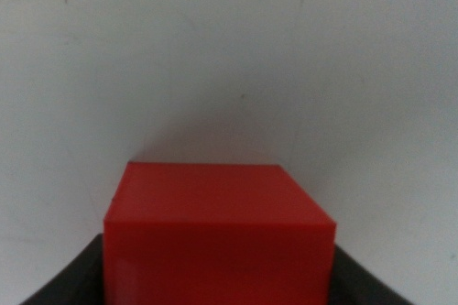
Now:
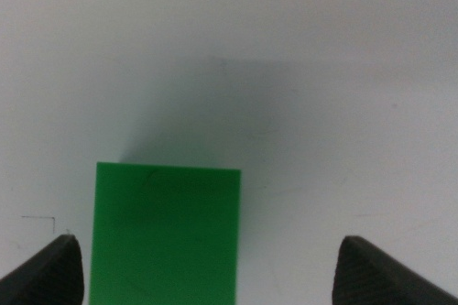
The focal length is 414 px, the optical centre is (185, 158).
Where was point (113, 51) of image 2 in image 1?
out of view
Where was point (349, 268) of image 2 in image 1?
on the gripper
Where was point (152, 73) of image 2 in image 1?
out of view
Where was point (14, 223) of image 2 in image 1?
out of view
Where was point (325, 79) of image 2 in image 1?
out of view
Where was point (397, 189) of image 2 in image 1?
out of view
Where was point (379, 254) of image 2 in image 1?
on the gripper
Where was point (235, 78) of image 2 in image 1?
out of view
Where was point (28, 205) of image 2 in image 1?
out of view
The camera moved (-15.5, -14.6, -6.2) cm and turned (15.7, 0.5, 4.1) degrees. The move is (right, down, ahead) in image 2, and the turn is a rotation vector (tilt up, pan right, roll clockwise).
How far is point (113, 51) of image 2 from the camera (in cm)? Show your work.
Match in image 1: out of view, so can't triangulate
Depth by eye ≈ 18.4 cm
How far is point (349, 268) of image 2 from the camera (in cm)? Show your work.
Match in image 1: it moves with the camera, so can't triangulate
Depth by eye ≈ 10.9 cm
